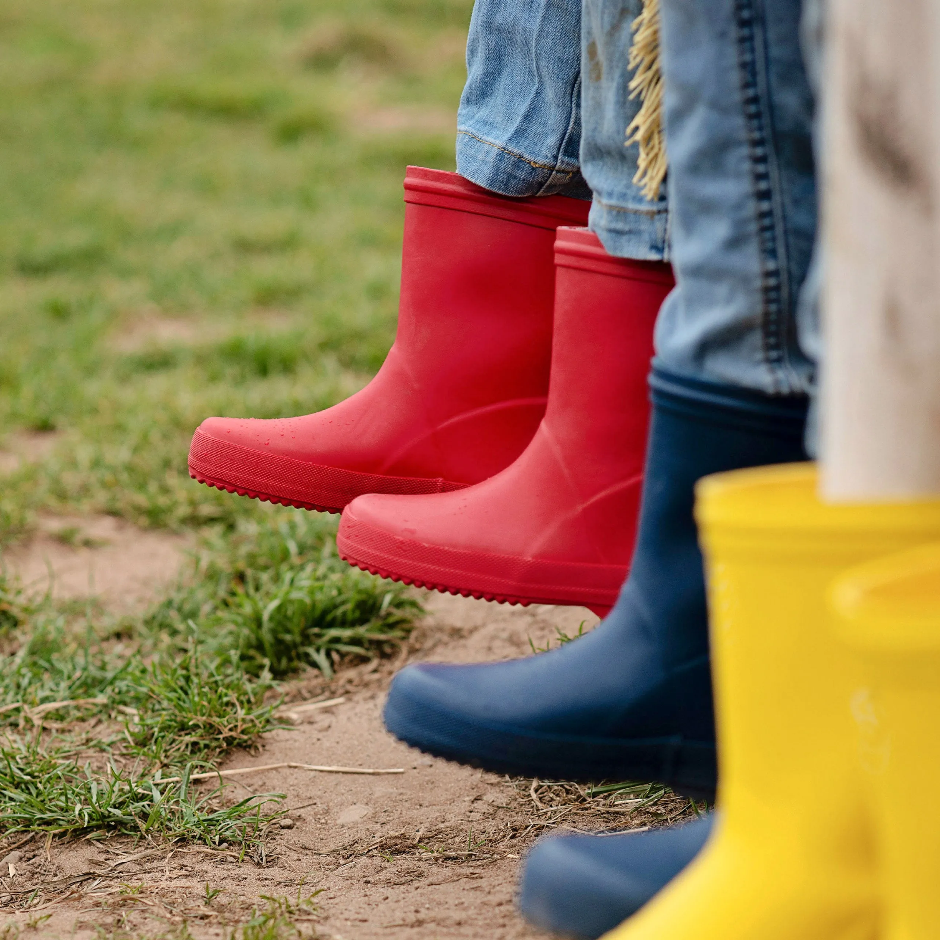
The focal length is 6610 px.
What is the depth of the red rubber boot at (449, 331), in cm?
357.3
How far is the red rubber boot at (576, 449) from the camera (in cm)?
344.1
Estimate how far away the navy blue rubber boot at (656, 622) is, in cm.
331.8
